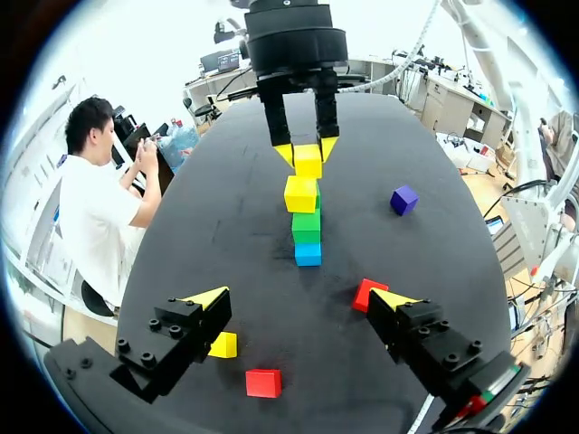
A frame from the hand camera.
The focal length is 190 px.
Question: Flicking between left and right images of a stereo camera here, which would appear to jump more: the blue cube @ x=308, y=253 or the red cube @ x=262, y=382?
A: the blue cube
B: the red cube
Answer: B

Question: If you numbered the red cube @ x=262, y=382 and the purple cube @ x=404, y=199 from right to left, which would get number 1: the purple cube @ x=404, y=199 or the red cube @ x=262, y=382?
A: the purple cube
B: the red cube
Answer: A

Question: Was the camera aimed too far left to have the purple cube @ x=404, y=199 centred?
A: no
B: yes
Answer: B

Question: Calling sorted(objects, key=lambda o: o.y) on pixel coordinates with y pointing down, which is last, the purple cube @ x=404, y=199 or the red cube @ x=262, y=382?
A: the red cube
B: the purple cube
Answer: A

